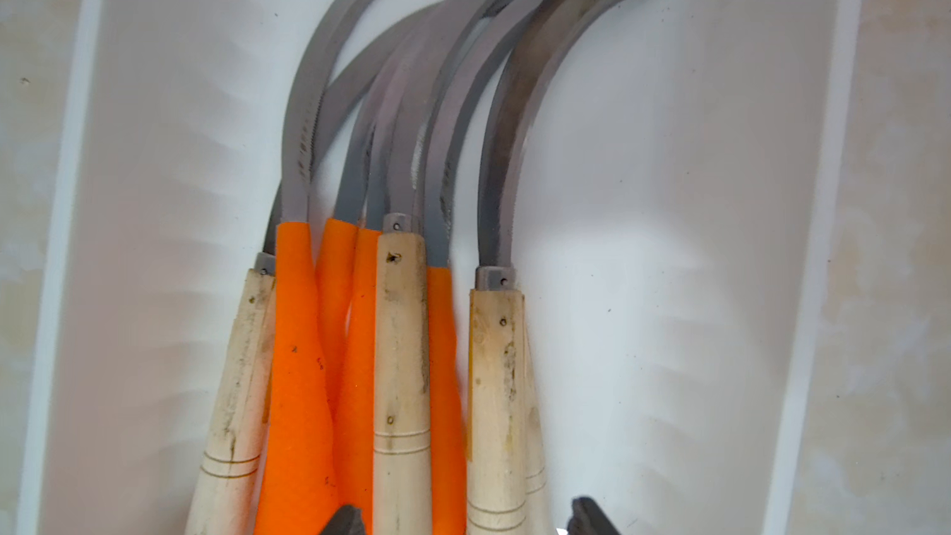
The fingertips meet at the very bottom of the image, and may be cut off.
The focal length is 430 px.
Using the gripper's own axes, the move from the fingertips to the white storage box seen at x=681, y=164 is 9.7 centimeters right, 4.8 centimeters up and 13.9 centimeters forward.
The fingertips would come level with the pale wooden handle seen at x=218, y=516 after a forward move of 6.1 centimeters.
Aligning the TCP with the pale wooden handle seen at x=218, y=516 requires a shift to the left.
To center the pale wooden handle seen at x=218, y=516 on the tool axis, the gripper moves 11.0 centimeters left and 7.8 centimeters down.
